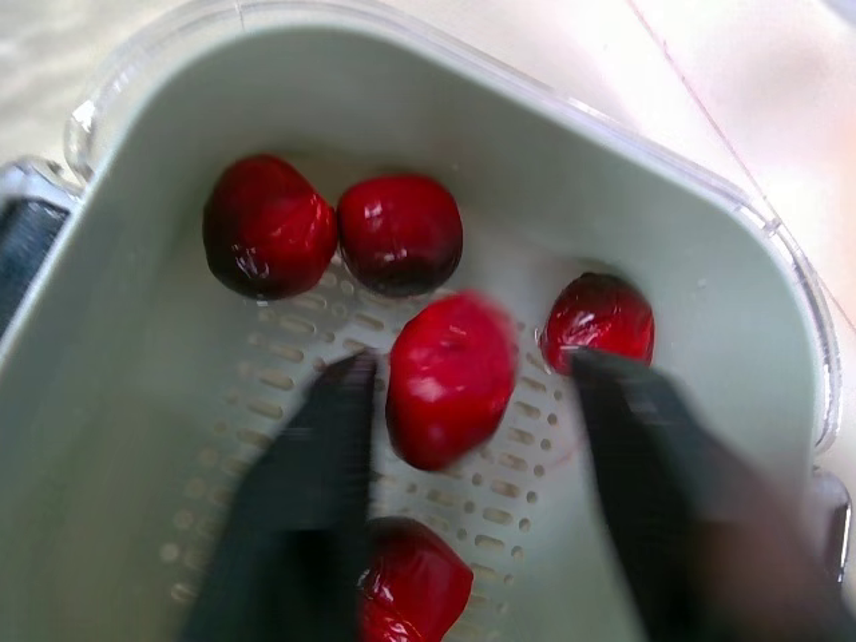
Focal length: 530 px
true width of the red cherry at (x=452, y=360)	2.3cm.
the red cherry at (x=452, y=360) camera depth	9.1cm.
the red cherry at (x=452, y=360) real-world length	3.4cm.
